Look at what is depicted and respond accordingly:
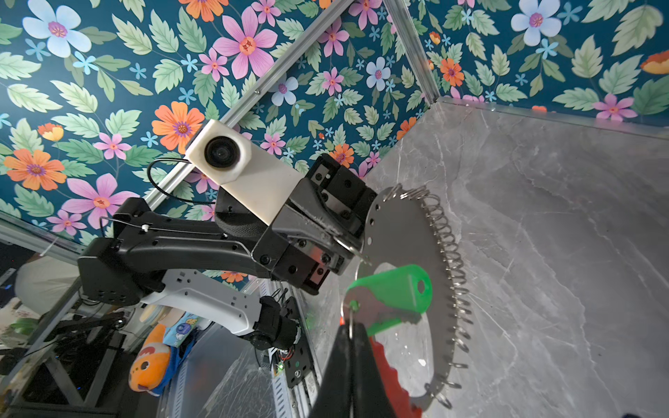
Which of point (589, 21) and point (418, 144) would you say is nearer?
point (589, 21)

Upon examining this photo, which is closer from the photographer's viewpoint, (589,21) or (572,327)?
(572,327)

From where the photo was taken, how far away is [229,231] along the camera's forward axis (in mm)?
253

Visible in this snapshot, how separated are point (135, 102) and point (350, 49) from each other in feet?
1.805

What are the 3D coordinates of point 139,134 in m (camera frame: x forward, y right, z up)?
(0.558, -0.504, 0.150)

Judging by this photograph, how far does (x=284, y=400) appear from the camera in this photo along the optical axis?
0.503m

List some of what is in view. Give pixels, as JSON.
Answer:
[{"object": "green-tagged key", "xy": [394, 289]}]

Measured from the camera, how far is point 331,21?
608 millimetres

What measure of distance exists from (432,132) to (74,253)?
987mm

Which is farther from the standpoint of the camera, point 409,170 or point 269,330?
point 409,170

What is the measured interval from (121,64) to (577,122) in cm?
95.4

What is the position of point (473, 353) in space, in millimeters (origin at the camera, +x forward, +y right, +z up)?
(366, 191, -222)

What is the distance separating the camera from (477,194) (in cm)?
51.1

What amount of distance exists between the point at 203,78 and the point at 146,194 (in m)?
0.320

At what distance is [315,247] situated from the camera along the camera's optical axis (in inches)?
6.98

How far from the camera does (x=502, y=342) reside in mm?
352

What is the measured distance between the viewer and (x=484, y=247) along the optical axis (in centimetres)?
44.3

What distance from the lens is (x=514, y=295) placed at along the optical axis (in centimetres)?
37.6
